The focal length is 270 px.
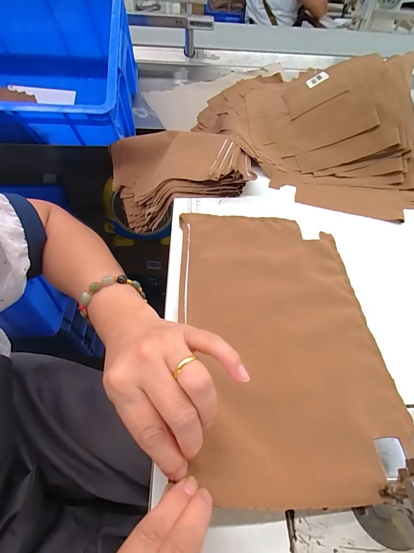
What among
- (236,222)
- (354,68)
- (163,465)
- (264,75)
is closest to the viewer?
(163,465)

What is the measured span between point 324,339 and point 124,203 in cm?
47.1

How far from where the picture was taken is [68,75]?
70.9cm

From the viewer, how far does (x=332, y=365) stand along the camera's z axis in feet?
0.96

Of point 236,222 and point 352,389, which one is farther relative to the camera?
point 236,222

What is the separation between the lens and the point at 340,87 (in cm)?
51.8

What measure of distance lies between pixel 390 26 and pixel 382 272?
139.0cm

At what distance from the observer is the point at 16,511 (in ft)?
0.93

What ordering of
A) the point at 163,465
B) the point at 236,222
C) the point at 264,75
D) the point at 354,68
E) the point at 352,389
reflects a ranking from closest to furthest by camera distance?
the point at 163,465
the point at 352,389
the point at 236,222
the point at 354,68
the point at 264,75

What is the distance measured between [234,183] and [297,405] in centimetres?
34.9

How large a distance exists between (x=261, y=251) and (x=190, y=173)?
195 mm

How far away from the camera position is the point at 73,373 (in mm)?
375

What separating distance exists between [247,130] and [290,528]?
63.8 cm

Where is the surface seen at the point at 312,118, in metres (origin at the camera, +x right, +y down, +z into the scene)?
(0.213, -0.319, 0.542)

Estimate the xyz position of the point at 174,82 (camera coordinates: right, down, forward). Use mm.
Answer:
(-86, -525, 734)

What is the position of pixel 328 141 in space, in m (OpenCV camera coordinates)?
(0.235, -0.259, 0.515)

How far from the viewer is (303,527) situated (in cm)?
21.4

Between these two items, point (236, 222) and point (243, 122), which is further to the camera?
point (243, 122)

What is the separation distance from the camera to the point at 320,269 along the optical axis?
37.7 centimetres

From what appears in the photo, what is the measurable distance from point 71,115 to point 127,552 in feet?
1.99

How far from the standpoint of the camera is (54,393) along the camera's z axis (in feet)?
1.17

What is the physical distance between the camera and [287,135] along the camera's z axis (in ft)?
1.80

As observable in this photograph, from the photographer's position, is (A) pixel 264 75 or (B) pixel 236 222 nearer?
(B) pixel 236 222
